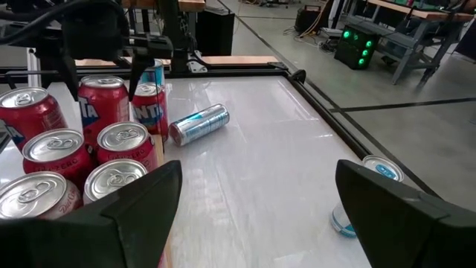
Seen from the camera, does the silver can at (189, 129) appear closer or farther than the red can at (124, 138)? farther
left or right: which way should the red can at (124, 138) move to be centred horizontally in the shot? right
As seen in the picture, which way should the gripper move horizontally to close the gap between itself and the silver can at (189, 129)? left
